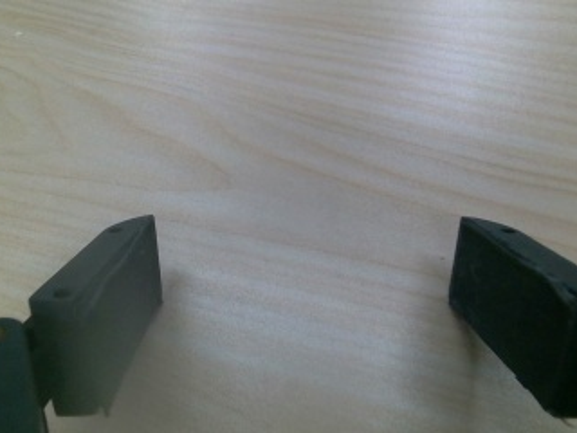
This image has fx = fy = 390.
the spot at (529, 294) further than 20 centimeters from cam No
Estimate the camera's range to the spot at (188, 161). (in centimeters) 12.5 centimeters
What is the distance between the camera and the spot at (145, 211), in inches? 4.6 inches
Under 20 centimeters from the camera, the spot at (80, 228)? Yes
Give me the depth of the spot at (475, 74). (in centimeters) 14.9 centimeters
